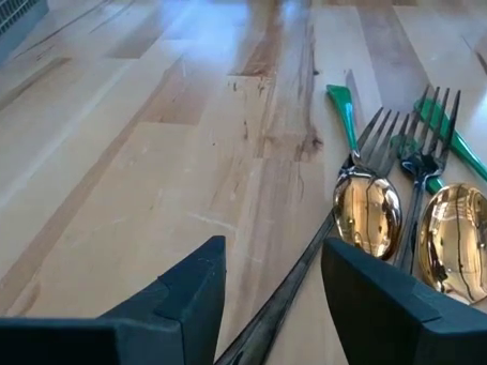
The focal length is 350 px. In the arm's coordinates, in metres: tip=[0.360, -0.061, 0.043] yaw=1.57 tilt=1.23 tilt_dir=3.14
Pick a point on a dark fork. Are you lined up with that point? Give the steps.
Dark fork: at (288, 289)
Where the gripper would land if lowered vertically: (261, 329)
Gap right in the image: about 0.013 m
Gap up in the image: about 0.018 m
Image right, in the arm's axes = (cos(yaw), sin(yaw)) = (cos(1.57), sin(1.57)) = (0.001, 1.000)
Image up, in the arm's axes = (-sin(yaw), cos(yaw)) = (-1.000, 0.001)
Move = gap right * image right + gap up * image up = 0.013 * (0.001, 1.000) + 0.018 * (-1.000, 0.001) = (-0.018, 0.013) m
Goal = tip + move = (0.360, -0.061) + (-0.018, 0.013) = (0.342, -0.048) m
Distance to move = sqrt((-0.018)^2 + 0.013^2) = 0.022 m
Lined up (within 0.02 m)? 0.022 >= 0.02, so no
